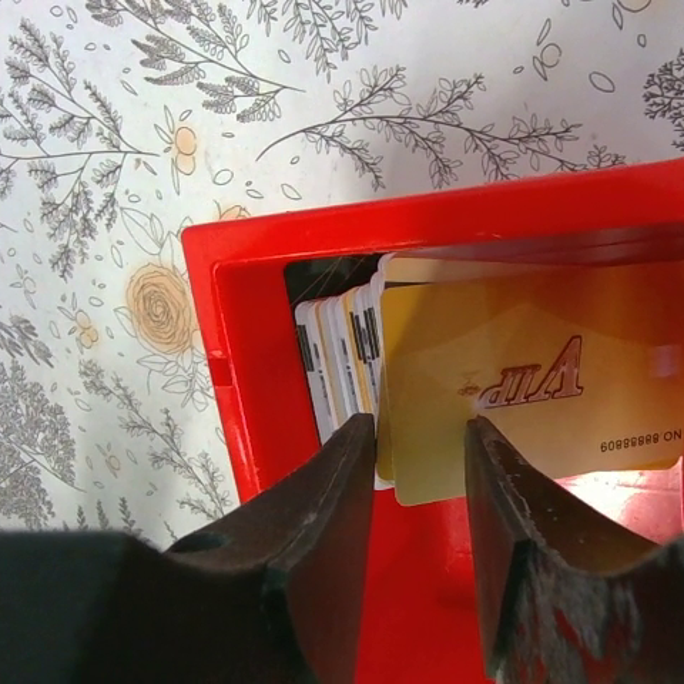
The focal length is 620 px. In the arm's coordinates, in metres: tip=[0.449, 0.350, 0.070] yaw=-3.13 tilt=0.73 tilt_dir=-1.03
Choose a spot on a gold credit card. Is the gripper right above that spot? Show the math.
Gold credit card: at (549, 349)
Where the gripper would land: (420, 424)
Offset right in the image: about 0.028 m
Offset up in the image: about 0.019 m
Image right, in the arm's axes = (cos(yaw), sin(yaw)) = (cos(-3.13), sin(-3.13)) = (-1.000, -0.012)
Image up, in the arm's axes = (-sin(yaw), cos(yaw)) = (0.012, -1.000)
Move = offset right * image right + offset up * image up = 0.028 * (-1.000, -0.012) + 0.019 * (0.012, -1.000) = (-0.028, -0.019) m
Goal = tip + move = (0.449, 0.350) + (-0.028, -0.019) = (0.421, 0.331) m
Length of the move = sqrt((-0.028)^2 + (-0.019)^2) = 0.034 m
Lined up (within 0.02 m)? 0.034 >= 0.02, so no
